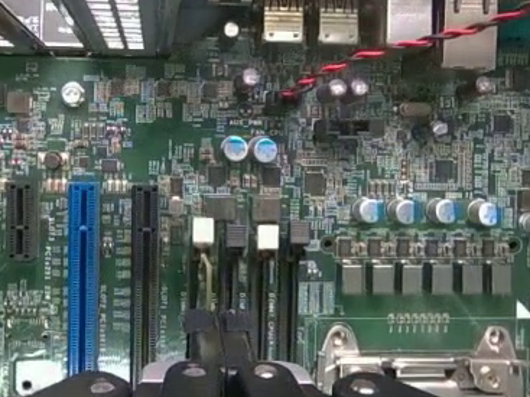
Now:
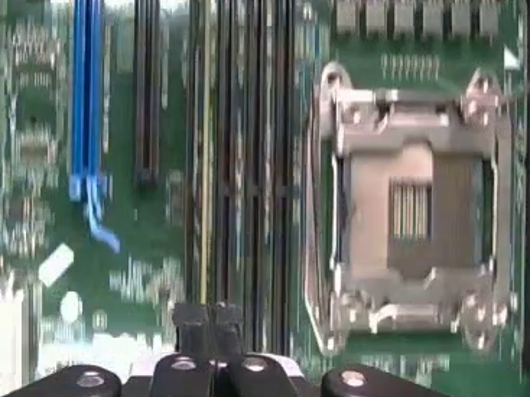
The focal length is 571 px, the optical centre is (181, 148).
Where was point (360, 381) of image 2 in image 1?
on the gripper
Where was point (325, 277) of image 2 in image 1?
out of view
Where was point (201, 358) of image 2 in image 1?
on the gripper
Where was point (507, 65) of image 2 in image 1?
[520, 318]
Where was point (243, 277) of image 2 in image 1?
out of view
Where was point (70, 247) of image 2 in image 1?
out of view
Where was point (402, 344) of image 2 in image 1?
out of view
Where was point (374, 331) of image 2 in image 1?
out of view
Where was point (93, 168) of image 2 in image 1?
out of view
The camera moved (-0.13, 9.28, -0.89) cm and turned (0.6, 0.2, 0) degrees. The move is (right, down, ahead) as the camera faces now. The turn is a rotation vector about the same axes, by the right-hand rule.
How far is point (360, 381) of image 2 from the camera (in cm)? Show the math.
Match in image 1: it moves with the camera, so can't triangulate
Depth by eye ≈ 10.3 cm
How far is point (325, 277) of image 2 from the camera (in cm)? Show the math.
Match in image 1: out of view, so can't triangulate
Depth by eye ≈ 20.2 cm
